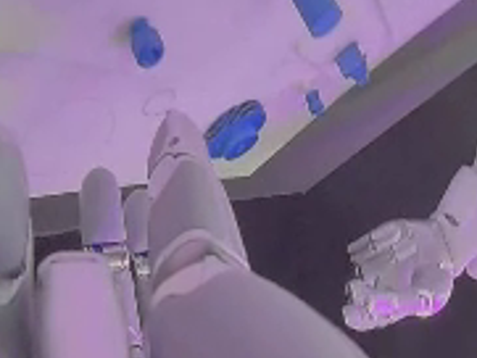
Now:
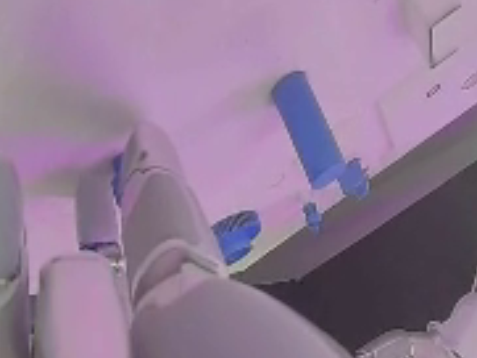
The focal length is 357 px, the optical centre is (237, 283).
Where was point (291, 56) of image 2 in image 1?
out of view
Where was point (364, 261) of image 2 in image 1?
[370, 167]
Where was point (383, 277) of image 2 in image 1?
[389, 182]
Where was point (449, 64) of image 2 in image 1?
out of view
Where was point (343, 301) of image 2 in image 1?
[350, 207]
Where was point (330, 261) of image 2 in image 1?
[336, 169]
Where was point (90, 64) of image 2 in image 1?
out of view
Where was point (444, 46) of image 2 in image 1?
out of view
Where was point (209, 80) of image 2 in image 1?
out of view
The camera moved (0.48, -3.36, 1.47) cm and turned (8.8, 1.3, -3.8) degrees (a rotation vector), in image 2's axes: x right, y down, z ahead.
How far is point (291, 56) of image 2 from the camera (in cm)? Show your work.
Match in image 1: out of view, so can't triangulate
Depth ≈ 14.2 cm
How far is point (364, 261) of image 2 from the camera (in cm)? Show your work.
Match in image 1: (370, 167)
Lens distortion: too large to triangulate
Depth ≈ 76.3 cm
